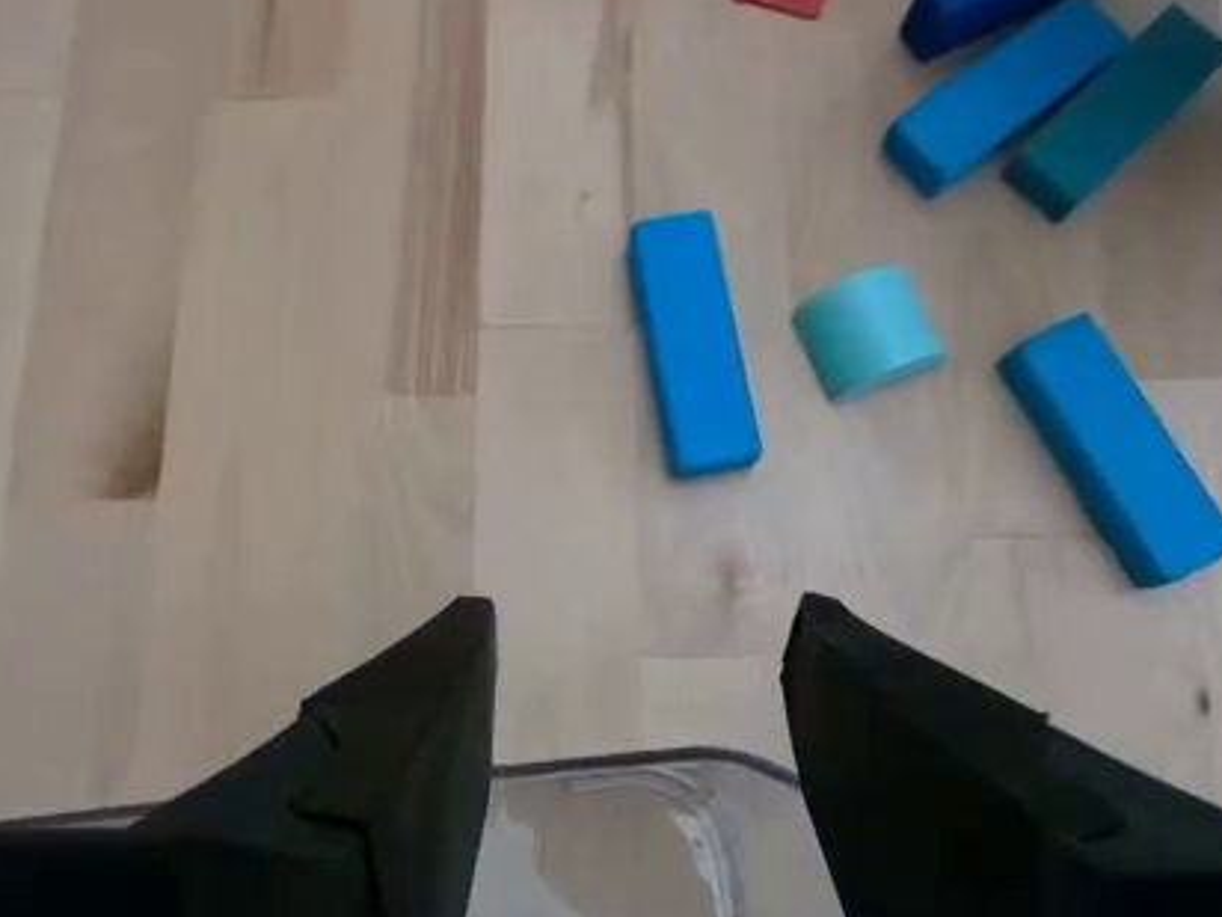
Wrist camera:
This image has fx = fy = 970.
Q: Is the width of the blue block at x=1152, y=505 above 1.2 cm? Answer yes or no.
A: Yes.
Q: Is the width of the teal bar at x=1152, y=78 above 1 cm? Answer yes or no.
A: Yes.
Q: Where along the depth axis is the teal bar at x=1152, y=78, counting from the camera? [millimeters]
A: 286
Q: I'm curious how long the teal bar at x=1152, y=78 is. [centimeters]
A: 7.6
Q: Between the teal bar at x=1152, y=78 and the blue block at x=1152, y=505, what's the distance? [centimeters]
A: 13.1
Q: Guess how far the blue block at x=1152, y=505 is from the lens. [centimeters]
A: 25.7
